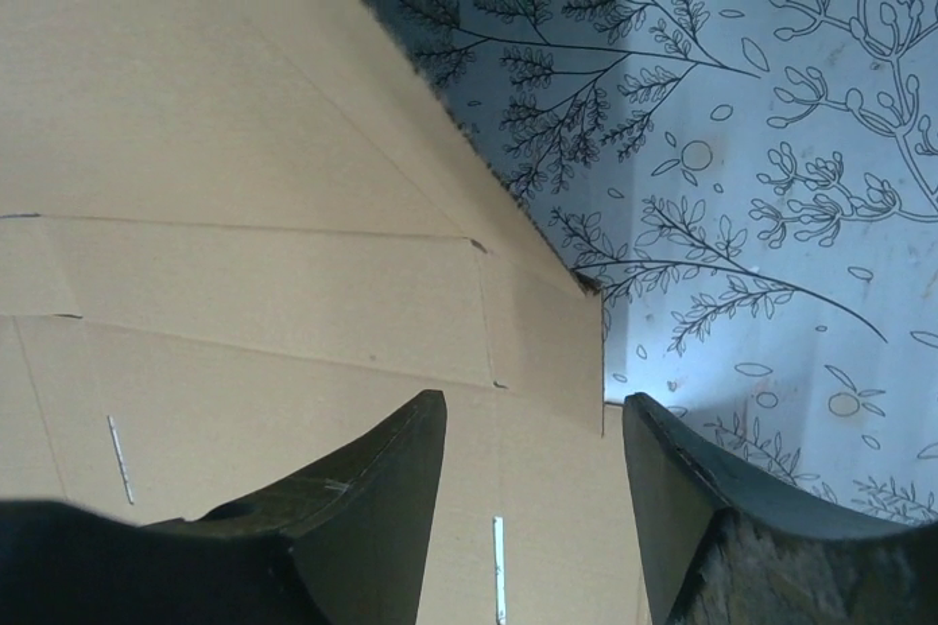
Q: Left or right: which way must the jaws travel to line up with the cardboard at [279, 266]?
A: Should be left.
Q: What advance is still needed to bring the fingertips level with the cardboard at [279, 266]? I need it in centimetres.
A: 10.4 cm or so.
